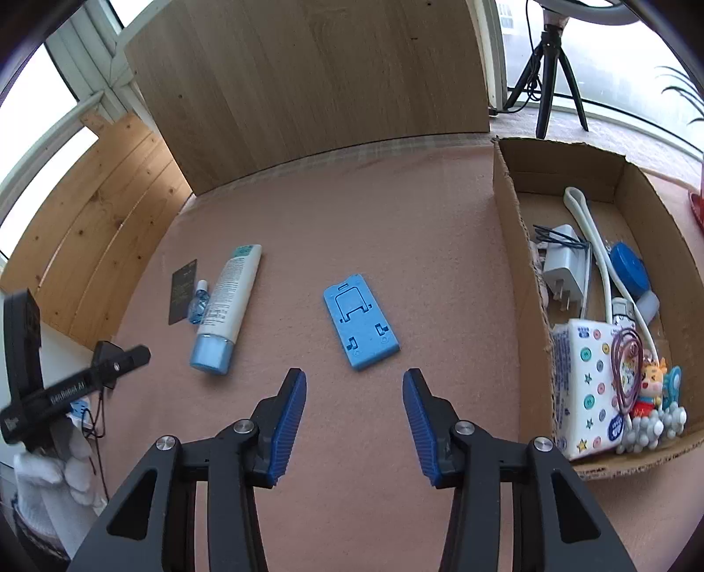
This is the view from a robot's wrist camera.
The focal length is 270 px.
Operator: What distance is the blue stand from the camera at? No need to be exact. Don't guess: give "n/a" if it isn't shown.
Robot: 20 centimetres.
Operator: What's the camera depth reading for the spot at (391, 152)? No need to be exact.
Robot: 33 centimetres.
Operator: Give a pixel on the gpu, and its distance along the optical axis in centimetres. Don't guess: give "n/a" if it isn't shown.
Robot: n/a
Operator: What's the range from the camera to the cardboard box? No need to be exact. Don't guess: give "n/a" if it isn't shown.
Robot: 17 centimetres.
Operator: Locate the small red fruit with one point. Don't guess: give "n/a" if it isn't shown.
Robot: n/a
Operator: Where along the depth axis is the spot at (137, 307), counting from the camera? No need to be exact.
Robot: 34 centimetres.
